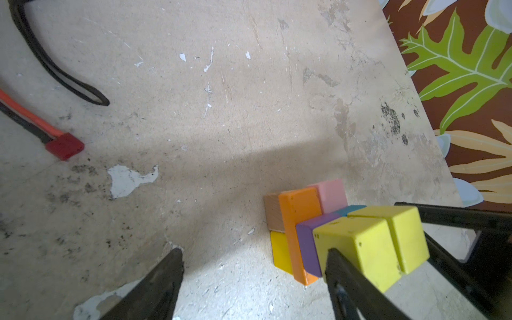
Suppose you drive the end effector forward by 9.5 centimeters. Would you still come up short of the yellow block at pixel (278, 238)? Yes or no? no
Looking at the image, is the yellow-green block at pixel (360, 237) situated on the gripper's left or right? right
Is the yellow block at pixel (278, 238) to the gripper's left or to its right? right
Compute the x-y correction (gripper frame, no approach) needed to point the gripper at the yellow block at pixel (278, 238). right by 2.1 centimeters / down by 3.7 centimeters
